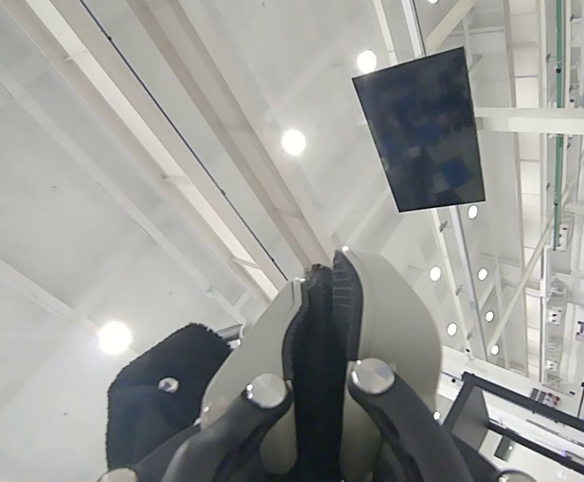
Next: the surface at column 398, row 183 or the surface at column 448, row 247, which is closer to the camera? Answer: surface at column 398, row 183
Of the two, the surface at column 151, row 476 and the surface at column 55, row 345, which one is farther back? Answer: surface at column 55, row 345
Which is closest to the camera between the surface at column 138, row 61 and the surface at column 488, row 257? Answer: surface at column 138, row 61
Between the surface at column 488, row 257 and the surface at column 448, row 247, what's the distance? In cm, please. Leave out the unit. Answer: 127
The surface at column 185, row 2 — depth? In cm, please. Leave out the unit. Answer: 361
